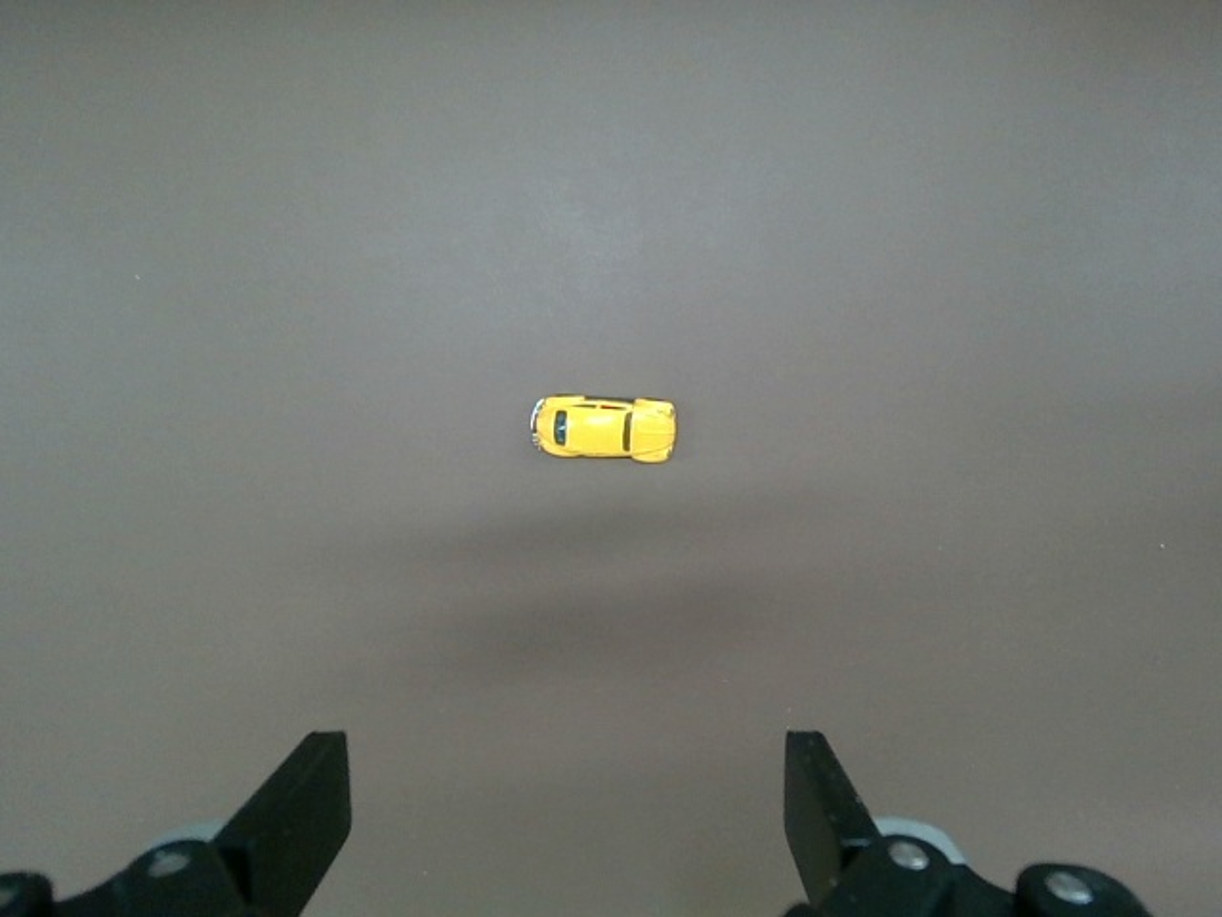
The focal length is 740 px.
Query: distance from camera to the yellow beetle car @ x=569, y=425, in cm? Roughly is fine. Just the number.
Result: 55
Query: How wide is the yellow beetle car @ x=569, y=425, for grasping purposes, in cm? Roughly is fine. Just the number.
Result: 4
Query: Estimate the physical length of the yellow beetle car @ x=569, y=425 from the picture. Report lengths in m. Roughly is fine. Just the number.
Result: 0.11
